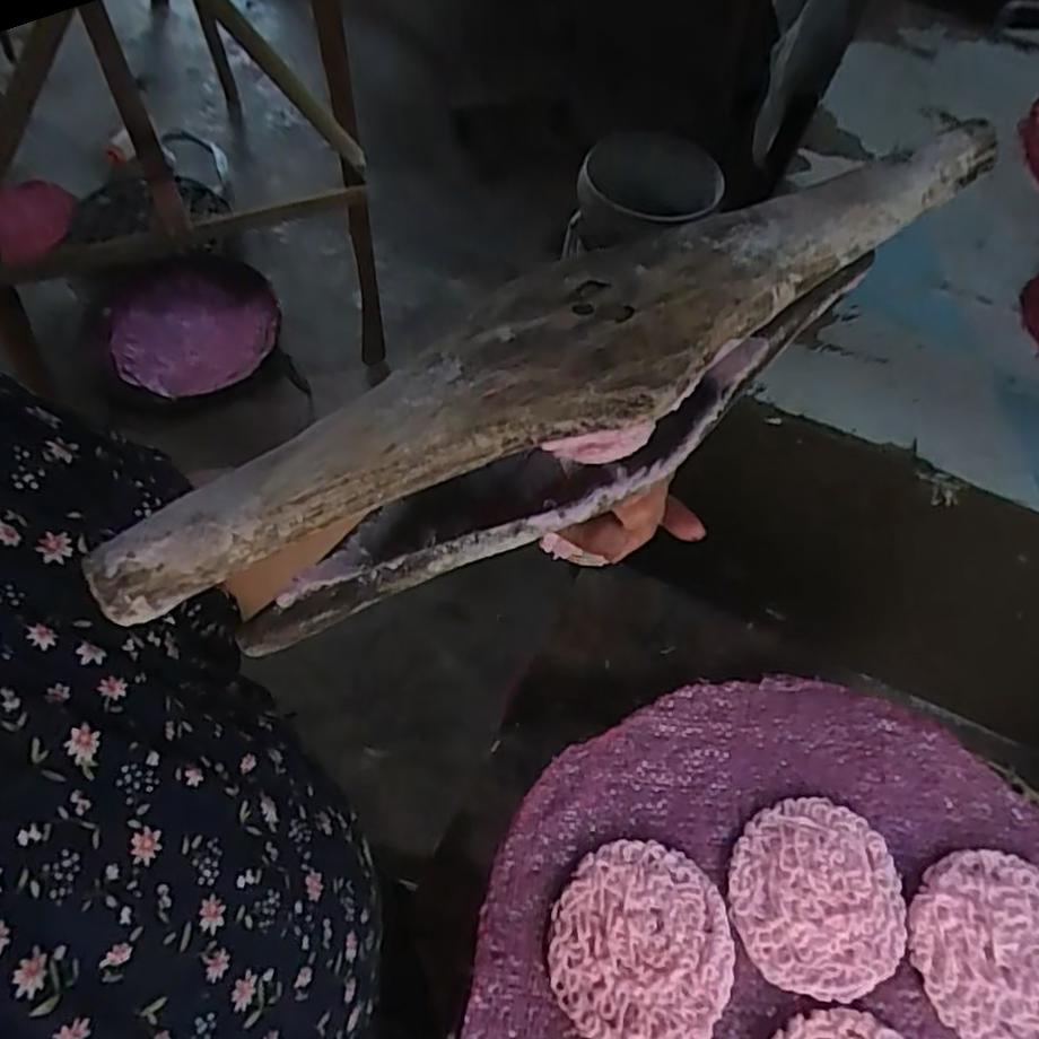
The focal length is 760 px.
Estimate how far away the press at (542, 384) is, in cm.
23.8
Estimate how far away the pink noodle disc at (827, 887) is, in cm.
34.2
